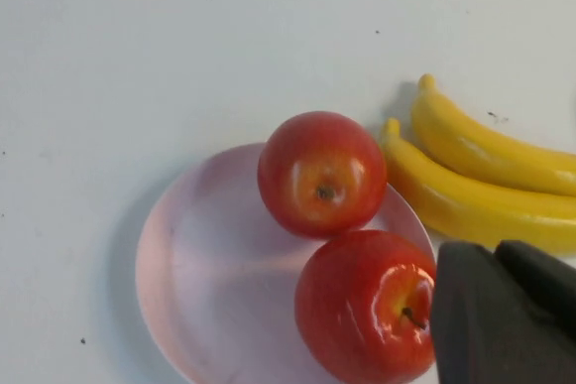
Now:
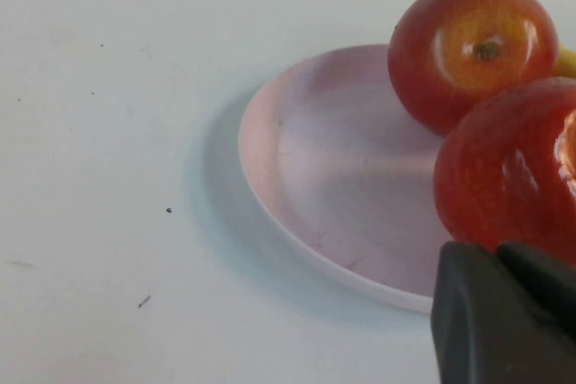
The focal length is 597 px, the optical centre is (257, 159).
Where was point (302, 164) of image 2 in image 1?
[192, 275]
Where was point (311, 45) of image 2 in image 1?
[194, 134]
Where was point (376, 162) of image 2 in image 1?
[253, 265]
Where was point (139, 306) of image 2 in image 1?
out of view
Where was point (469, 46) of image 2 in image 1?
[313, 186]
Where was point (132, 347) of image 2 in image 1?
out of view
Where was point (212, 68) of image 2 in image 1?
[105, 173]
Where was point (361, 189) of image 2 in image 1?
[242, 295]
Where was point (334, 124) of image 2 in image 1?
[217, 227]
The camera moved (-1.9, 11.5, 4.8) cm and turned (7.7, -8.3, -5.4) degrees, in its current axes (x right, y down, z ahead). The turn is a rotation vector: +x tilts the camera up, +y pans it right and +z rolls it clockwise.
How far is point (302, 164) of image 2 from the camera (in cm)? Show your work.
In image 1: (192, 275)
Lens distortion: small
Corrected for the turn = (192, 275) rotated by (-7.7, 8.3, 5.4) degrees = (263, 357)
Shift in y = 357 − 164 = 193 px
Pixels from centre = 357 − 159 = 198 px
Depth = (focal length × move down − pixels from centre × move ahead) ÷ shift = (597 × 11.5 − 198 × 4.8) ÷ 193 = (6865.5 − 950.4) ÷ 193 = 5915.1 ÷ 193 = 30.6 cm
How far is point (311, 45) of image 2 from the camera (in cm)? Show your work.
In image 1: (194, 134)
Lens distortion: small
Corrected for the turn = (194, 134) rotated by (-7.7, 8.3, 5.4) degrees = (280, 213)
Shift in y = 213 − 45 = 168 px
Pixels from centre = 213 − 159 = 54 px
Depth = (focal length × move down − pixels from centre × move ahead) ÷ shift = (597 × 11.5 − 54 × 4.8) ÷ 168 = (6865.5 − 259.2) ÷ 168 = 6606.3 ÷ 168 = 39.3 cm
